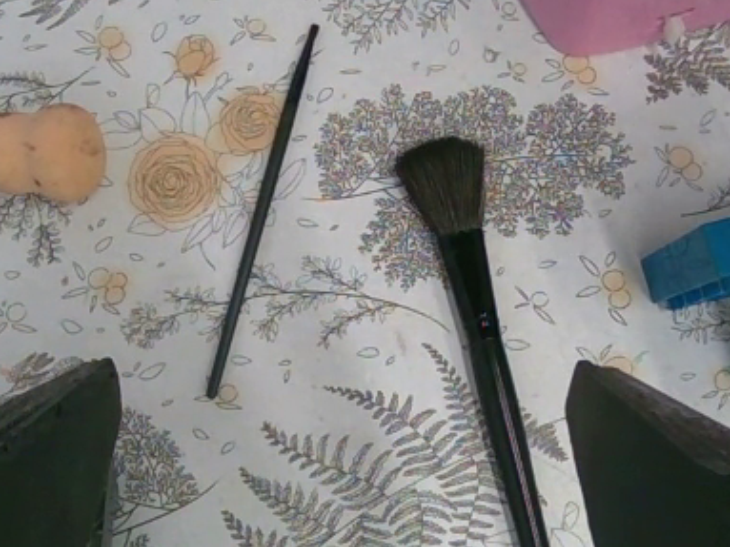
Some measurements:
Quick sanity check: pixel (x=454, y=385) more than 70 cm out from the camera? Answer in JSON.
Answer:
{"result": false}
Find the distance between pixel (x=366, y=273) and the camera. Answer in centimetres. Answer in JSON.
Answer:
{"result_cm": 33.7}
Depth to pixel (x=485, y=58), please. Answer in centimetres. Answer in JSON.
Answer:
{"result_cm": 35.5}
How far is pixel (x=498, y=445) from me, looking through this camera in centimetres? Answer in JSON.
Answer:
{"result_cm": 31.7}
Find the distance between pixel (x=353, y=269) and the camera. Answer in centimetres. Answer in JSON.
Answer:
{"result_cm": 33.7}
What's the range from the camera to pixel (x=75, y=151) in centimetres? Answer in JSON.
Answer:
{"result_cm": 31.4}
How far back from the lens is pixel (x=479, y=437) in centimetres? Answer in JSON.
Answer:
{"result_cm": 32.4}
